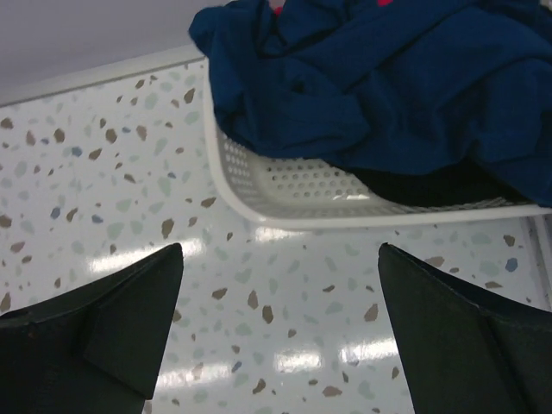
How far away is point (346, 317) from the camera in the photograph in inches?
14.83

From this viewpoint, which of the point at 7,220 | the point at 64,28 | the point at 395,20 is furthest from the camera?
the point at 7,220

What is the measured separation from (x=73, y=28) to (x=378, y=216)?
1.236ft

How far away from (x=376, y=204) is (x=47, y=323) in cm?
34.0

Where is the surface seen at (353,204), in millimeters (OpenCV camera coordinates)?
(78, -8, 376)

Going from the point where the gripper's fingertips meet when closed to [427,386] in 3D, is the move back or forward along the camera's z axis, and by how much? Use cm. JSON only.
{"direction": "back", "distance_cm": 4.8}

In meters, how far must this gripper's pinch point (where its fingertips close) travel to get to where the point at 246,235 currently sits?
0.249

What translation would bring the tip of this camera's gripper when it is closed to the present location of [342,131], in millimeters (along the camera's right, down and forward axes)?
(53, -87, 140)

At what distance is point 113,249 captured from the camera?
0.410m

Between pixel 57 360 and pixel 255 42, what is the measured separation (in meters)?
0.306

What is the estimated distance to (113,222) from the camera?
412 millimetres

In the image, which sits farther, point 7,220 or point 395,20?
point 7,220

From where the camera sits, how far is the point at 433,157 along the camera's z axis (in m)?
0.262

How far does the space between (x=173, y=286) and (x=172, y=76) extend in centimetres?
35.7

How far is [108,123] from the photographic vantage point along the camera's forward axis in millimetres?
423

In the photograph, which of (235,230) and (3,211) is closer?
(235,230)

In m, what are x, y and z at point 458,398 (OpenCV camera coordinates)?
(0.044, 0.046, 0.083)

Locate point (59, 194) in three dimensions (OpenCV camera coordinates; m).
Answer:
(-0.282, -0.022, 0.423)

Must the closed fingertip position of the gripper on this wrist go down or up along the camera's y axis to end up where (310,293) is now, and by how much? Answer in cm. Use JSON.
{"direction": "down", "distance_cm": 7.4}

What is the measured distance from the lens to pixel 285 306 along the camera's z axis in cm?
38.4

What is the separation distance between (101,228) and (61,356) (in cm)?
38.8

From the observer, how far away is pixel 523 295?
1.183ft

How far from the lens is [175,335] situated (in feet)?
1.294

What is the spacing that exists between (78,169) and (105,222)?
0.077 metres

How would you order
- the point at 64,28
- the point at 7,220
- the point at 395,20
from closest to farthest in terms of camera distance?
the point at 395,20, the point at 64,28, the point at 7,220

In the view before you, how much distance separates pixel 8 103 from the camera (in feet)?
1.449
